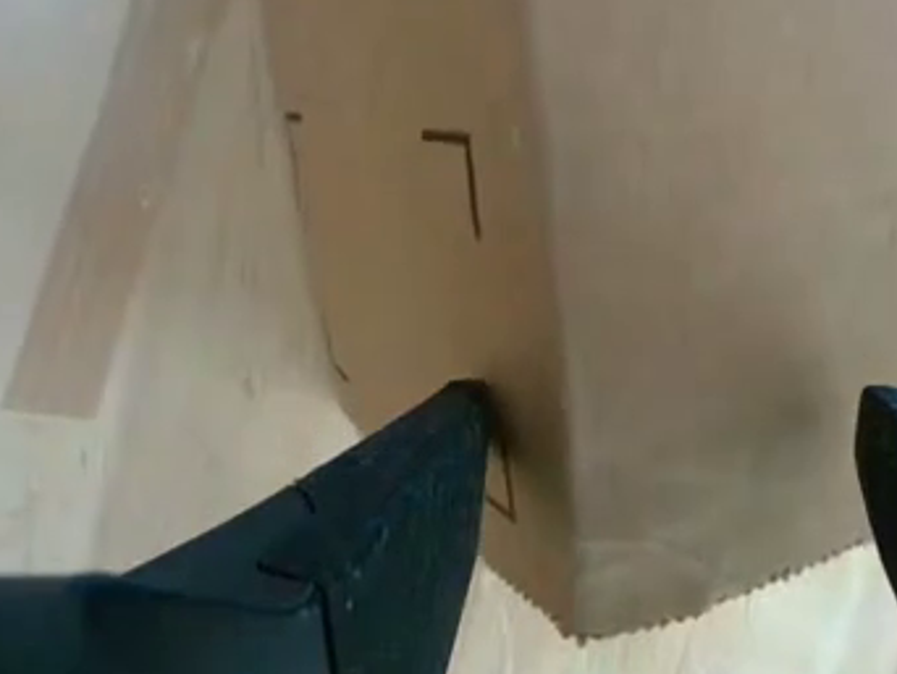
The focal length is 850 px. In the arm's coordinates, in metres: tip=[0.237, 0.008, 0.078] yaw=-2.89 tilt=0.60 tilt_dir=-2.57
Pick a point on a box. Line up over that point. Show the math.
Box: at (654, 51)
Going straight down, the gripper lands at: (655, 429)
Offset right in the image ≈ -0.005 m
Offset up in the image ≈ 0.047 m
Image right, in the arm's axes = (cos(yaw), sin(yaw)) = (cos(-2.89), sin(-2.89)) = (-0.969, -0.249)
Image up, in the arm's axes = (-sin(yaw), cos(yaw)) = (0.249, -0.969)
Move = offset right * image right + offset up * image up = -0.005 * (-0.969, -0.249) + 0.047 * (0.249, -0.969) = (0.017, -0.044) m
Target = tip + move = (0.237, 0.008) + (0.017, -0.044) = (0.254, -0.036) m
Distance to move = sqrt(0.017^2 + (-0.044)^2) = 0.047 m
Lined up before moving (within 0.02 m)? 0.047 >= 0.02, so no
